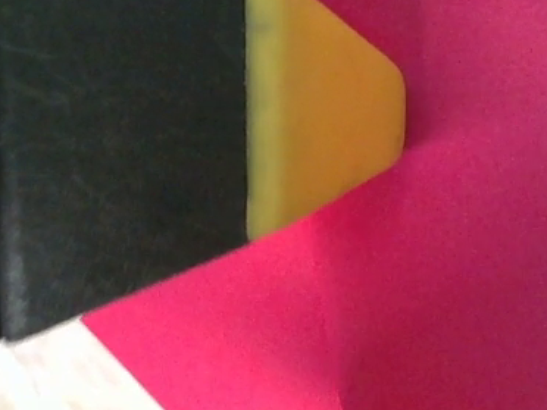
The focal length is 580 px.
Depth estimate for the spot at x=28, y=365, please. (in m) Approx. 0.175 m
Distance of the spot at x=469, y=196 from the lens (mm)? Approx. 102 mm
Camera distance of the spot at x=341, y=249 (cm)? Approx. 11.5 cm
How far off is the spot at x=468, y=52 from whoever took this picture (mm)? Approx. 101 mm
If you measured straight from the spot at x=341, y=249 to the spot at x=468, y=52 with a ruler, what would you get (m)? Approx. 0.041 m
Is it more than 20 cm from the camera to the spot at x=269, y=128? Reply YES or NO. NO
